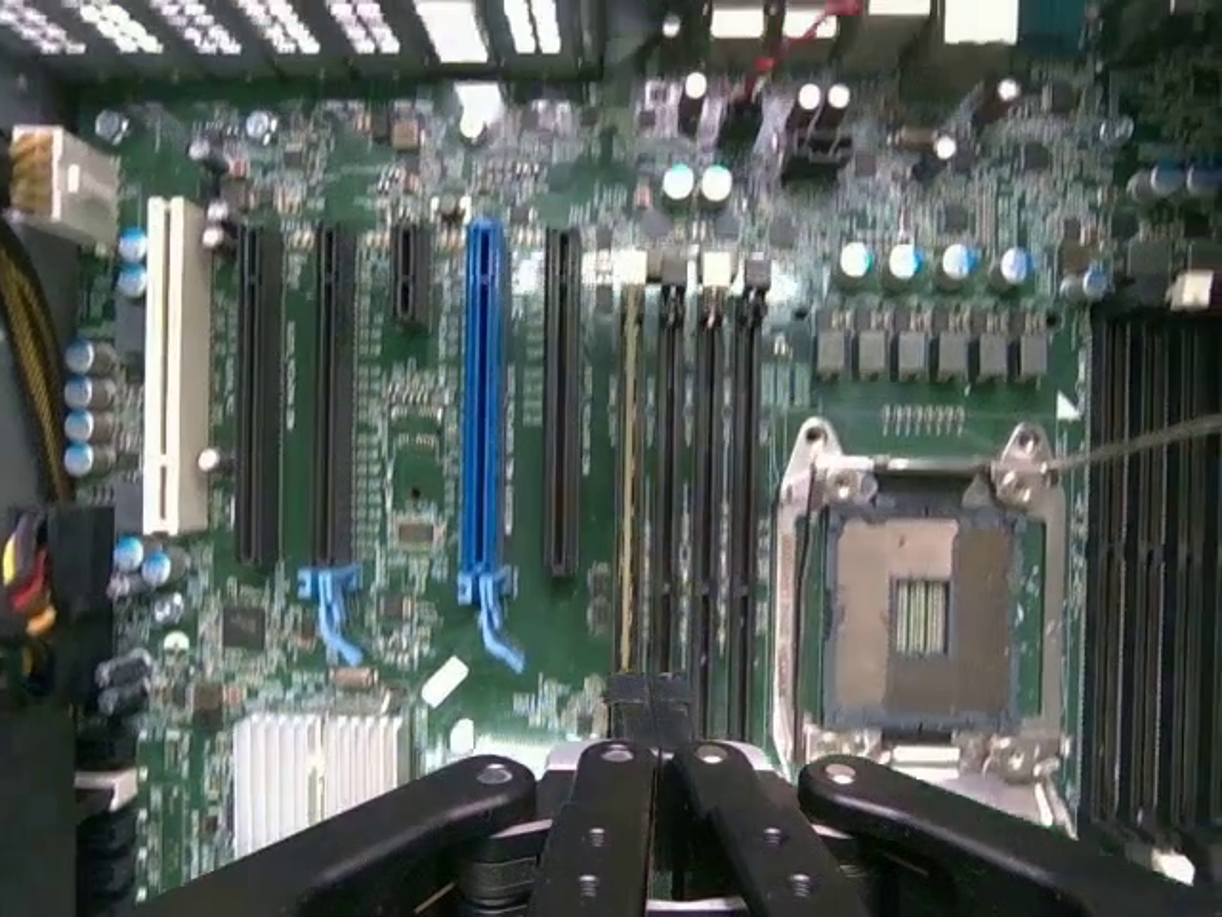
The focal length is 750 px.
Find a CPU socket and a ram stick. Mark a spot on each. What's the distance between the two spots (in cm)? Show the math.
CPU socket: pixel (921, 612), depth: about 19.8 cm
Ram stick: pixel (631, 478), depth: about 19.9 cm
Offset in the image plane: about 8.5 cm
Depth offset = 19.9 - 19.8 = 0.1 cm
Total distance = sqrt(offset in the image plane^2 + depth offset^2) = sqrt(8.5^2 + 0.1^2) = 8.5 cm
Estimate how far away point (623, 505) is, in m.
0.20
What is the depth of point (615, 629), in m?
0.20
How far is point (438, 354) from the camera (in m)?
0.20
